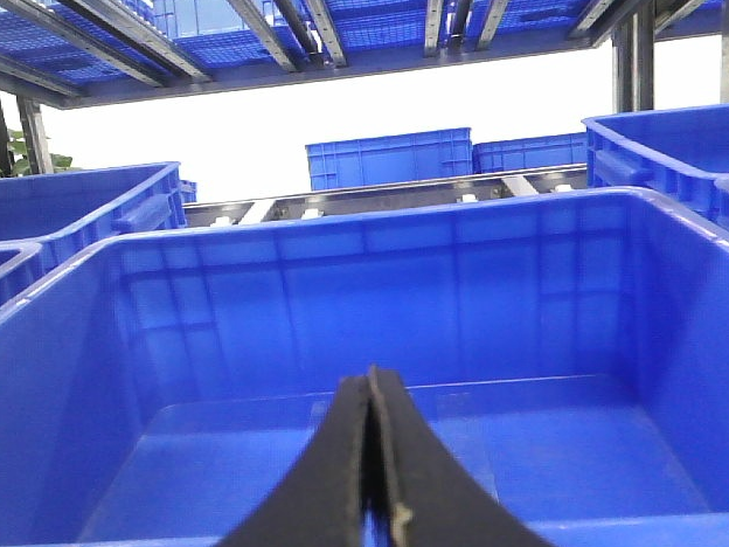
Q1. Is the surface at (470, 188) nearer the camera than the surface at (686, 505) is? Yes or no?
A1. no

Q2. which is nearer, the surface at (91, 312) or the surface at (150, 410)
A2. surface at (91, 312)

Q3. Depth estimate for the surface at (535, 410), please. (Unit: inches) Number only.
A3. 17.9

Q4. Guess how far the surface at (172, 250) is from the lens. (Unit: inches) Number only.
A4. 18.1

